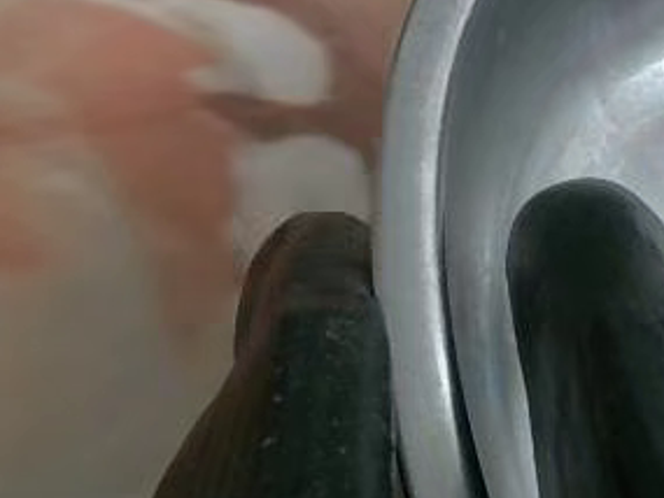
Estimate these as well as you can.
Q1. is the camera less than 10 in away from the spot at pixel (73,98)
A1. Yep

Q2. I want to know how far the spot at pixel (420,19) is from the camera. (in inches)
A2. 4 in

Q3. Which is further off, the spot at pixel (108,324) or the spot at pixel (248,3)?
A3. The spot at pixel (248,3)

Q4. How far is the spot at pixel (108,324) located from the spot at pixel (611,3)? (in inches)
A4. 4 in

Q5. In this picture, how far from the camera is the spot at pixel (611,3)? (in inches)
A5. 6 in

